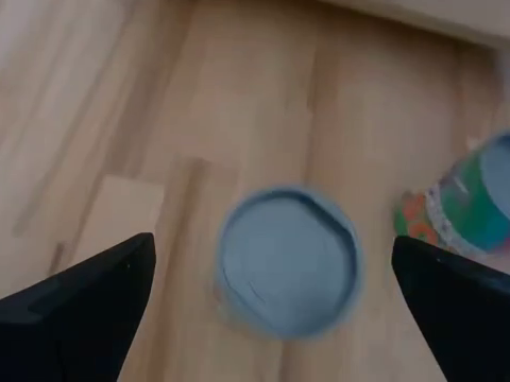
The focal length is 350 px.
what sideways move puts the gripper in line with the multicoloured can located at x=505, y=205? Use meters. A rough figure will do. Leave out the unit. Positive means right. +0.12
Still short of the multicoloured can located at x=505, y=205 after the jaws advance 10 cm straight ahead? No.
